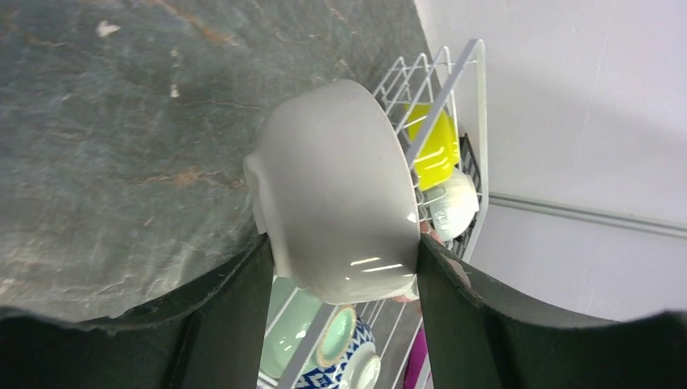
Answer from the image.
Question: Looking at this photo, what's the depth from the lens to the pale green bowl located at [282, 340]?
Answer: 25.7 centimetres

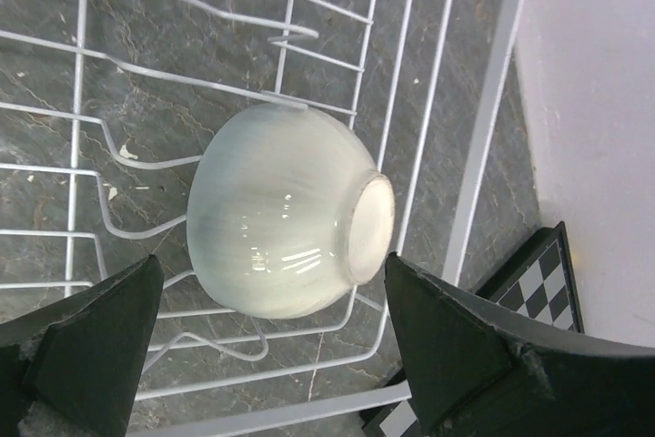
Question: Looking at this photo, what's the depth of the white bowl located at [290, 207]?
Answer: 17.2 centimetres

